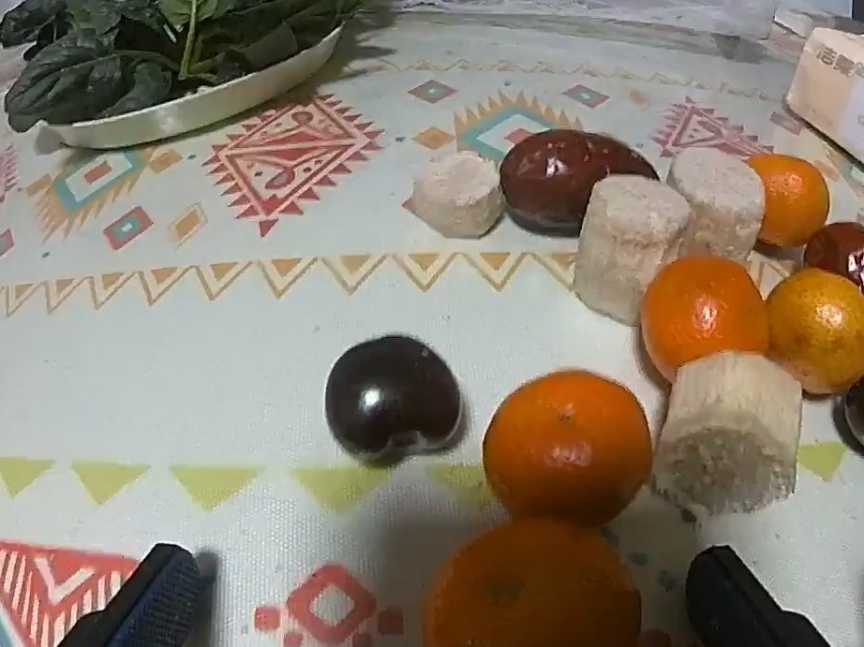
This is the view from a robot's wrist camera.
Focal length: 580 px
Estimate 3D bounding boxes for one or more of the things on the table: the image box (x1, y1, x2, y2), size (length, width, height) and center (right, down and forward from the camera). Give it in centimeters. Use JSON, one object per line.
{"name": "beige sugarcane piece", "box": [653, 351, 802, 513], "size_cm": [3.1, 2.0, 3.2], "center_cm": [6.2, 2.4, 11.0]}
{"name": "dark red cherry", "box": [325, 335, 463, 463], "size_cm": [2.7, 2.1, 2.4], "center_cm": [-0.8, 1.9, 12.1]}

